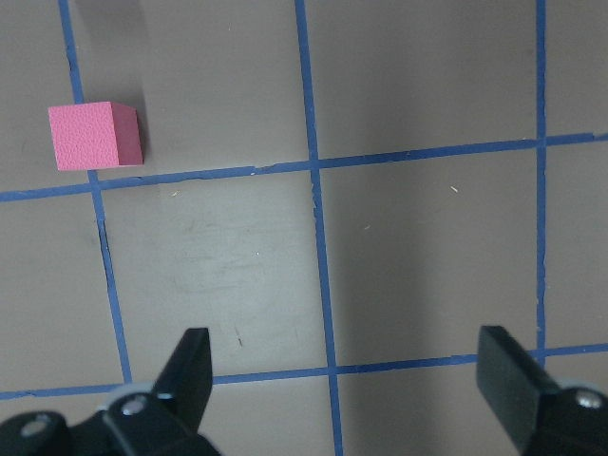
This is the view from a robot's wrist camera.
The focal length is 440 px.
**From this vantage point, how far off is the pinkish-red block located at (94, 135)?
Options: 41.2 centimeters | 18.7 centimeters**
41.2 centimeters

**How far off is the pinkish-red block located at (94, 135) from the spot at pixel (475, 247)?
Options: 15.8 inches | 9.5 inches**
15.8 inches

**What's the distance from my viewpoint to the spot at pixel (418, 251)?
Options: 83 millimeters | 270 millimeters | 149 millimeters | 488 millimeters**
488 millimeters

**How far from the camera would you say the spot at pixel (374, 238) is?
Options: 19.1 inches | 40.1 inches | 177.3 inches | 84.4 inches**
19.1 inches

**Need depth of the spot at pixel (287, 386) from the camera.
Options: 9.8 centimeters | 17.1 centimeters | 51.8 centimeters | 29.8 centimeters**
51.8 centimeters

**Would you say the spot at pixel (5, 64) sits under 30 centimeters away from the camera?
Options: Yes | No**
No

